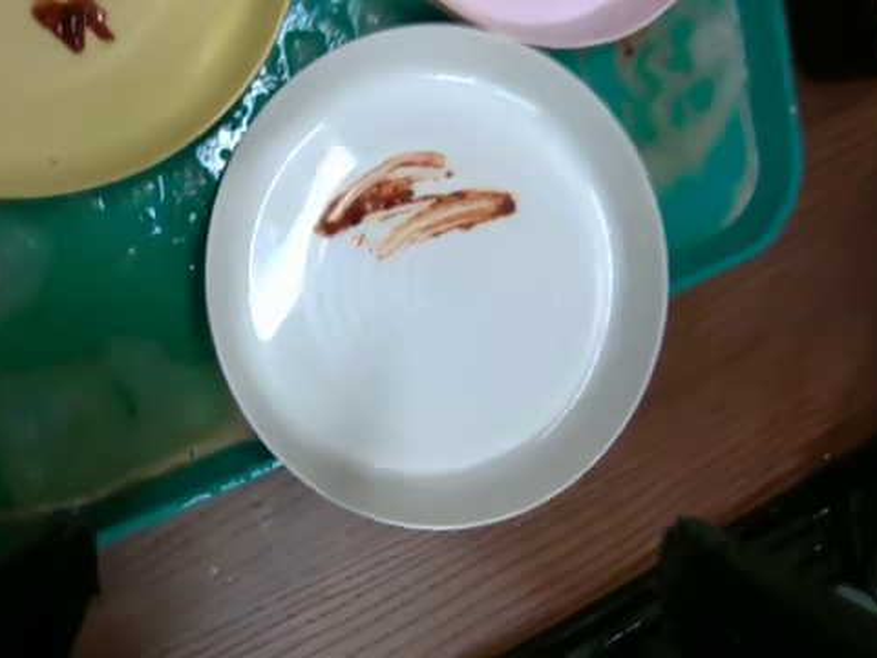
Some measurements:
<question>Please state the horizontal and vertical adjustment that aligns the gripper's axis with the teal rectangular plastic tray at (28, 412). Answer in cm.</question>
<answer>You'd move 12cm left and 4cm down.</answer>
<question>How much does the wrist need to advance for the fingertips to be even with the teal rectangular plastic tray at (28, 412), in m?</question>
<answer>0.10m or so.</answer>
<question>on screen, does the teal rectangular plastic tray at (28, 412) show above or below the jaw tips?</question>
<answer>In the camera image, the teal rectangular plastic tray at (28, 412) is above the jaw tips.</answer>
